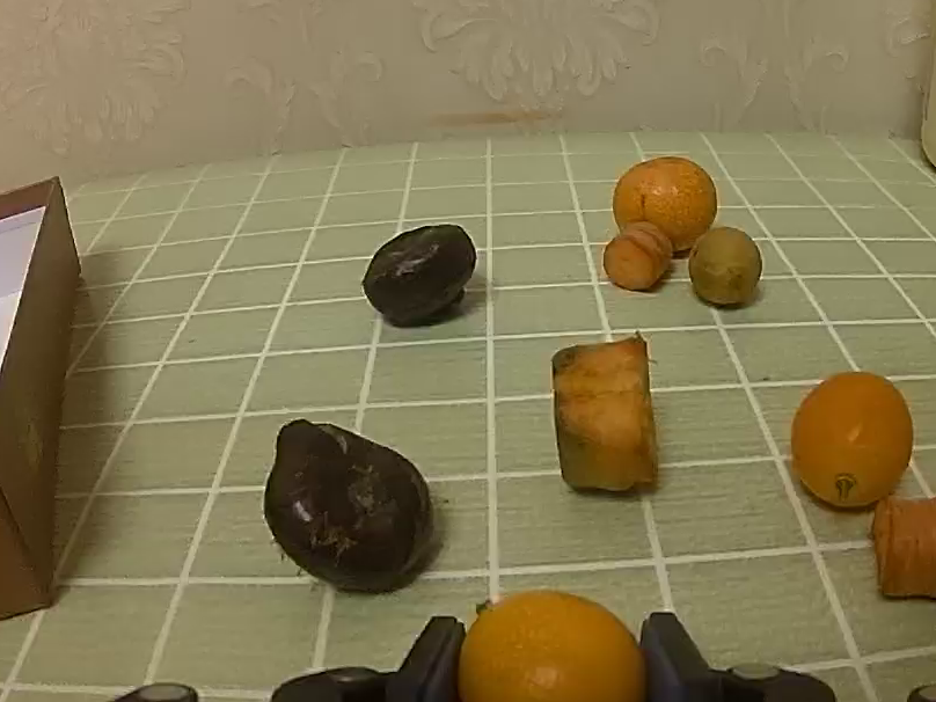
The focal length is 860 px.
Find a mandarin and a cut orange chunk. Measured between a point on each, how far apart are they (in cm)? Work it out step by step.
Mandarin: pixel (665, 198), depth ≈ 29.9 cm
Cut orange chunk: pixel (602, 417), depth ≈ 19.4 cm
Gap in the image plane ≈ 8.5 cm
Depth gap = 29.9 - 19.4 = 10.5 cm
Straight-line distance = √(gap in the image plane² + depth gap²) = √(8.5² + 10.5²) = 13.5 cm
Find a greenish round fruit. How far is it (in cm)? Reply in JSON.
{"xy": [725, 264], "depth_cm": 27.2}
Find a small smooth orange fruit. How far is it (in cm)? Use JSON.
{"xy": [553, 681], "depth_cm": 12.9}
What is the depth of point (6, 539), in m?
0.164
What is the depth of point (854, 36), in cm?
43.9
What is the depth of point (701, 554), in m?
0.195
